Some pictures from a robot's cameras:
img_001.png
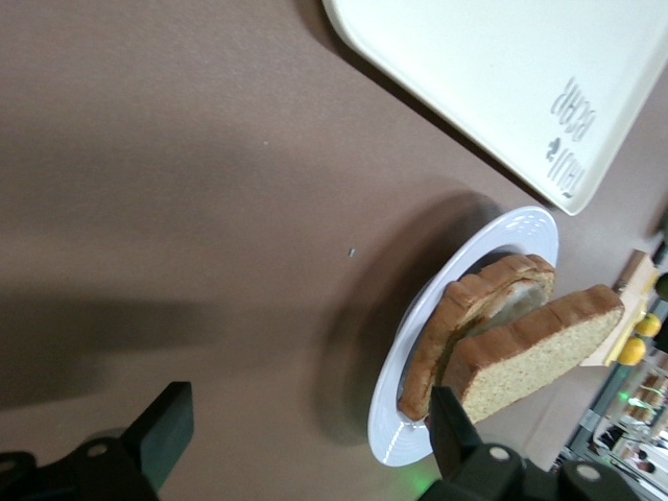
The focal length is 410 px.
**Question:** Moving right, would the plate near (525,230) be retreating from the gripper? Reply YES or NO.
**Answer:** YES.

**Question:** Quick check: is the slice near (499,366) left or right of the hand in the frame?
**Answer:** Right.

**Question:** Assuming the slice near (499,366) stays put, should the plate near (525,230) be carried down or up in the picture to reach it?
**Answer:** Down.

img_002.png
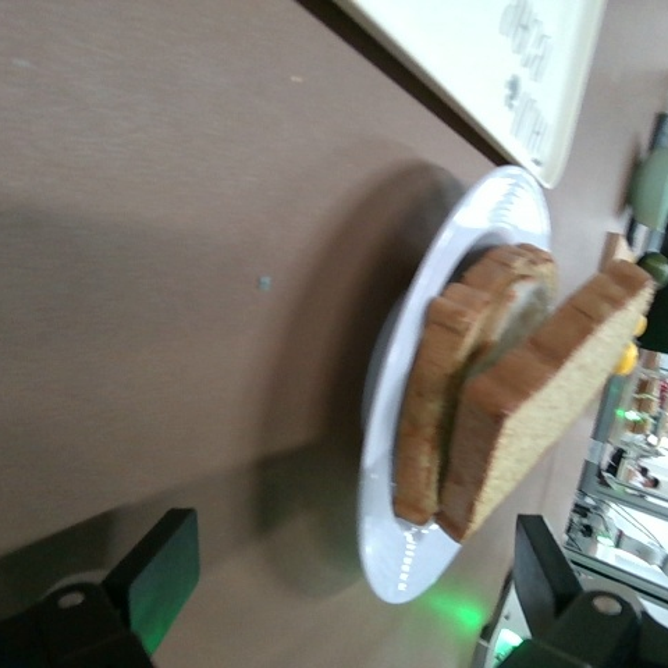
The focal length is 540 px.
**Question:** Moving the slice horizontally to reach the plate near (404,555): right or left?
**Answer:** Left.

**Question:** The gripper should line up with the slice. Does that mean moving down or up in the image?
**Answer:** Up.

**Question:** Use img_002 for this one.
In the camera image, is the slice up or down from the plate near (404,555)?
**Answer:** Up.

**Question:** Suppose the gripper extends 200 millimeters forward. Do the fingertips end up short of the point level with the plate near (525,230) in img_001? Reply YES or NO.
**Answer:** NO.

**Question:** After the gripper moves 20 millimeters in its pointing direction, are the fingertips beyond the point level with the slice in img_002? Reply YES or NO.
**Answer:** NO.

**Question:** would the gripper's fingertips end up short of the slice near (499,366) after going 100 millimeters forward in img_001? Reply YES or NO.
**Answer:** NO.

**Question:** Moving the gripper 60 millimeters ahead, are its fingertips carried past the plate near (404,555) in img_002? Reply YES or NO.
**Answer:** NO.

